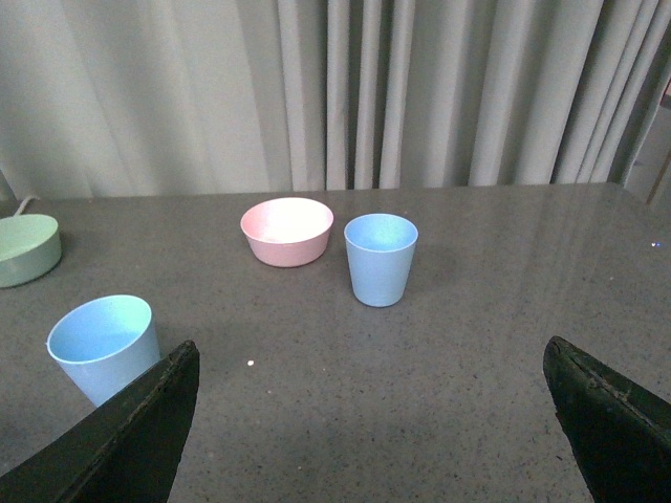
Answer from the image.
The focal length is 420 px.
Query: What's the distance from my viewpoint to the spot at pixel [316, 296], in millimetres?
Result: approximately 474mm
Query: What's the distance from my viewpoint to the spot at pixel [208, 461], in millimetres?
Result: approximately 312mm
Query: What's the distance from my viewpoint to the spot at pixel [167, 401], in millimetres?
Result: approximately 82mm
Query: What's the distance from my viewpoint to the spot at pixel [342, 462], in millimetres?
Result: approximately 309mm
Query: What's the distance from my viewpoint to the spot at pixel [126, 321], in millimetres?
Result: approximately 360mm
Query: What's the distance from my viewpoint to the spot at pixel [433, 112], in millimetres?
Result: approximately 660mm
